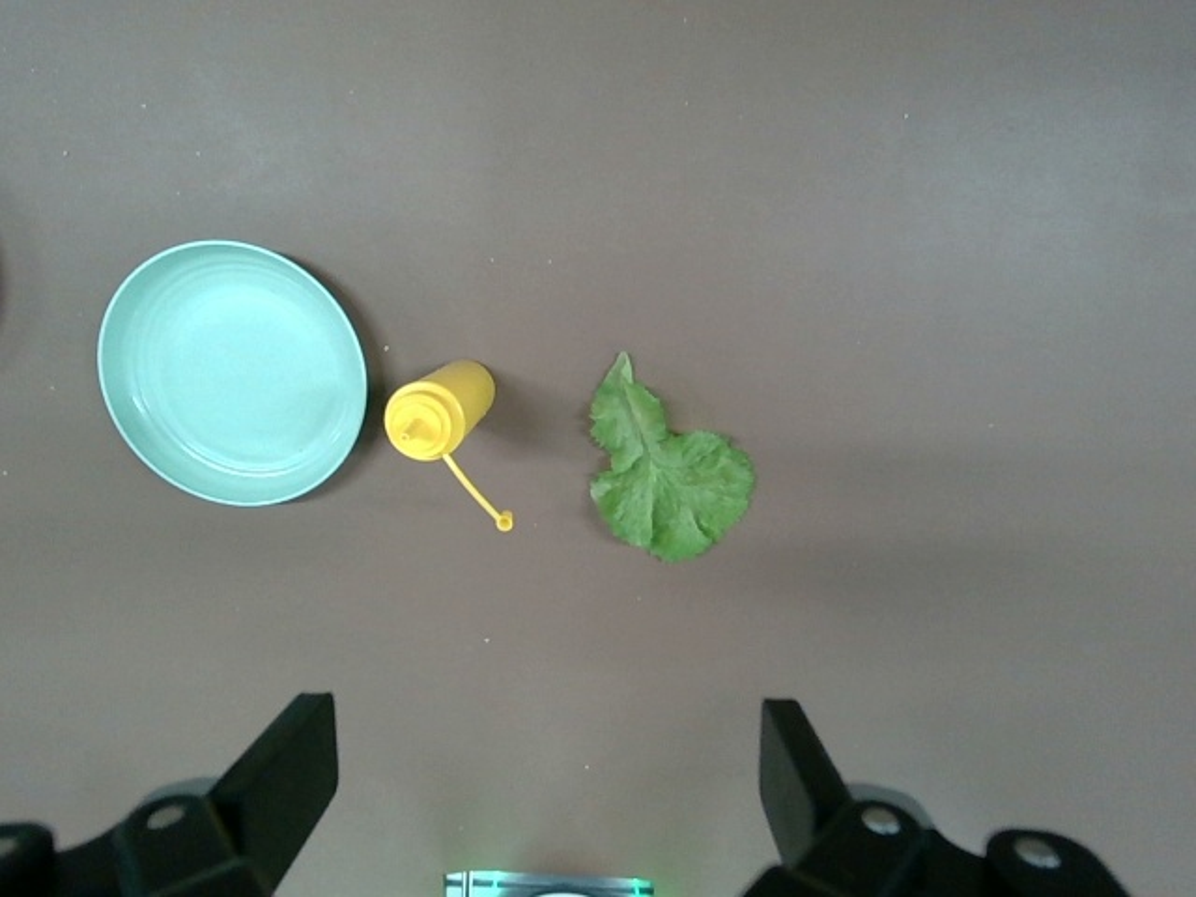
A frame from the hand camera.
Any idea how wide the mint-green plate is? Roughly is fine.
For the mint-green plate, the width is 20 cm.
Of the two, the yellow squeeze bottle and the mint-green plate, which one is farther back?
Comparing the yellow squeeze bottle with the mint-green plate, the object at greater depth is the mint-green plate.
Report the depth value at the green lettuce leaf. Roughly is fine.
The distance between the camera and the green lettuce leaf comes out to 57 cm.
